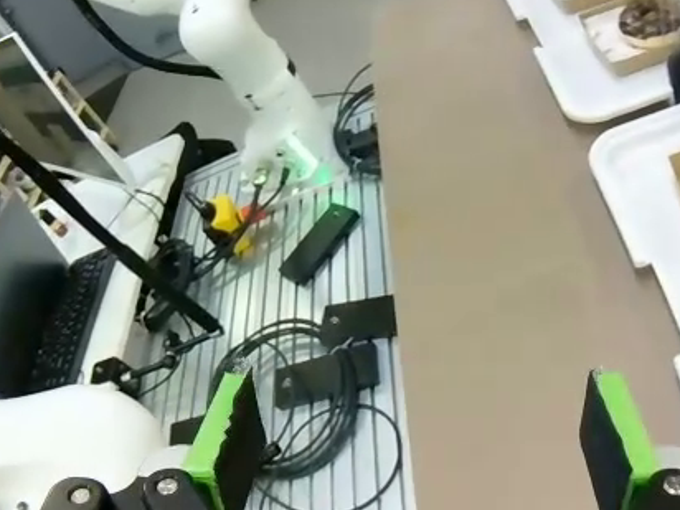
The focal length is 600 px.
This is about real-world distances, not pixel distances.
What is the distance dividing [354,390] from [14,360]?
2.105ft

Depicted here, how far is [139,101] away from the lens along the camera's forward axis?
383.6 centimetres

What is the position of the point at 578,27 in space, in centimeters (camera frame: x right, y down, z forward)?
(33.6, -32.3, 76.0)

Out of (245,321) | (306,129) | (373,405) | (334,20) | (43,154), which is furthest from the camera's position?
(334,20)

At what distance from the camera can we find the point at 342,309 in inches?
33.24

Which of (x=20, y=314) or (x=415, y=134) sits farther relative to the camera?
(x=20, y=314)

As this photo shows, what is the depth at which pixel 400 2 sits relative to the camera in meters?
1.07

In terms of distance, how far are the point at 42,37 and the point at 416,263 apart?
14.702ft

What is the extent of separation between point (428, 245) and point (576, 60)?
331mm

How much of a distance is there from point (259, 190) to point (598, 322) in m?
0.68

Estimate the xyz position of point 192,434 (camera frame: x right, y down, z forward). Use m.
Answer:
(-0.219, 0.264, 0.839)

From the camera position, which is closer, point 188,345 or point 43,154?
point 188,345

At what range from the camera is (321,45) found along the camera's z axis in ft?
9.62

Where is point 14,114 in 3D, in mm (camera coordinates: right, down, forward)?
(-701, -286, 1124)

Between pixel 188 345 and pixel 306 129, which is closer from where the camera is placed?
pixel 188 345

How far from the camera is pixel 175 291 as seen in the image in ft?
2.56

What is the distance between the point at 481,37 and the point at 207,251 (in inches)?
24.16

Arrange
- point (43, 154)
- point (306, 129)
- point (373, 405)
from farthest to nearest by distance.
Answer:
point (43, 154), point (306, 129), point (373, 405)

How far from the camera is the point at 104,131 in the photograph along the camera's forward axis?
3.62 meters

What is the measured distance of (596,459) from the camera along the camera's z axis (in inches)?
4.51

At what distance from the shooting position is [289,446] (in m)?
0.75

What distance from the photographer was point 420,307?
24.17 inches

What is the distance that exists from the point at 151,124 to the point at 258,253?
275.3 cm
